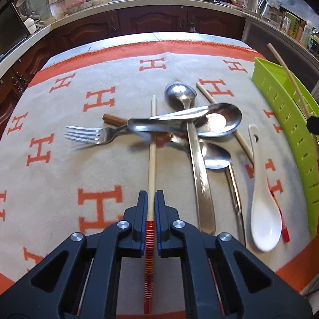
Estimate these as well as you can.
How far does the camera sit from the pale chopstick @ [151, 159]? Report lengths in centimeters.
14.6

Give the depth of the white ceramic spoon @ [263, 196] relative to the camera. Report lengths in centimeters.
12.2

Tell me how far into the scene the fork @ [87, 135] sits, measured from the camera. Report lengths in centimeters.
15.6

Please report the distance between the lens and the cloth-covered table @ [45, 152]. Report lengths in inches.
5.9

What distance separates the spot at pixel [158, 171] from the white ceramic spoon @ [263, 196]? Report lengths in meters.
0.112

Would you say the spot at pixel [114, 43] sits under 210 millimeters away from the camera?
No

